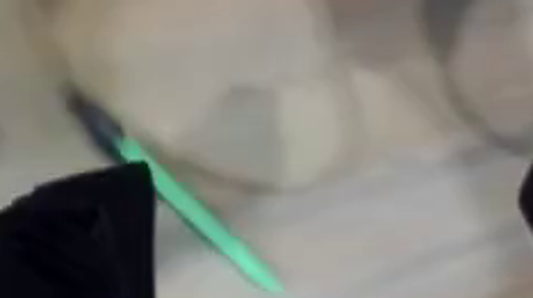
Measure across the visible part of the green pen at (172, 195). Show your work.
True size ≈ 14.2 cm
Edges: (68, 96), (274, 292)
Size in the image = sqrt((274 - 68)^2 + (292 - 96)^2) = 284 px
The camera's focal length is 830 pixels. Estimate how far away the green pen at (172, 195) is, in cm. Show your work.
Distance = focal length * true size / size in the image = 830 * 14.2 / 284 = 41.5 cm
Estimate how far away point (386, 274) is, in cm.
43.8
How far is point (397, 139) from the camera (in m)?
0.430
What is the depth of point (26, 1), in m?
0.363
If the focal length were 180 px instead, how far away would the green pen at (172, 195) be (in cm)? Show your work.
Distance = focal length * true size / size in the image = 180 * 14.2 / 284 = 9.0 cm
